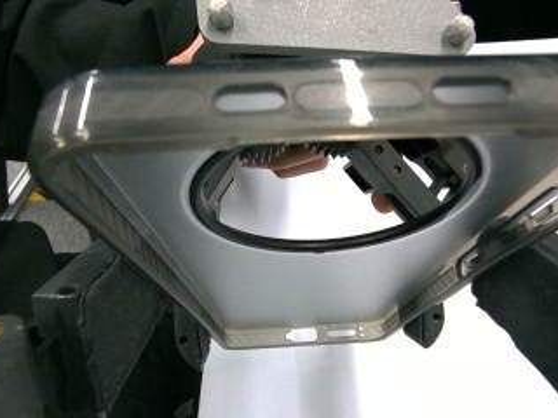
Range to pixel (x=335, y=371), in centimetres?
I'd say 22.0 centimetres.
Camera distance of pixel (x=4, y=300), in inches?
Depth: 9.8 inches.
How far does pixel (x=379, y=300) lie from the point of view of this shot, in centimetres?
Around 11.3 centimetres.
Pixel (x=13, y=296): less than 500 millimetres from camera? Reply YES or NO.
YES
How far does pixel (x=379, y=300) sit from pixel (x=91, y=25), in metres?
Approximately 0.276 metres.
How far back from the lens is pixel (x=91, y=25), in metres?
About 0.271 metres.
